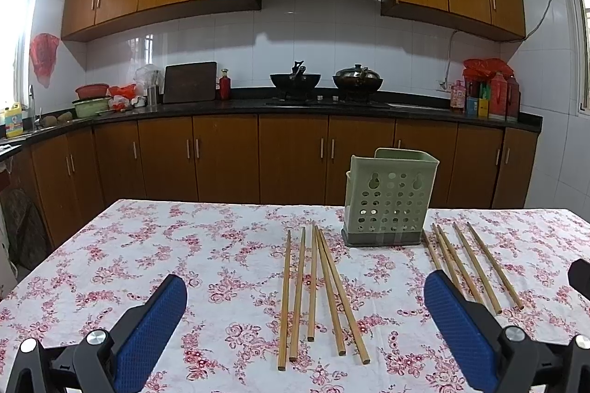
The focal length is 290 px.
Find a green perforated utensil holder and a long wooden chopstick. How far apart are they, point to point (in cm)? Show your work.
Green perforated utensil holder: at (390, 186), depth ≈ 40.3 cm
Long wooden chopstick: at (333, 269), depth ≈ 37.2 cm
Gap in the image plane ≈ 14.1 cm
Depth gap = 40.3 − 37.2 = 3.1 cm
Total distance = √(gap in the image plane² + depth gap²) = √(14.1² + 3.1²) = 14.4 cm
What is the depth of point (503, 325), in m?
0.254
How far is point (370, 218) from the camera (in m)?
0.423
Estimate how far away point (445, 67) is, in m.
1.911
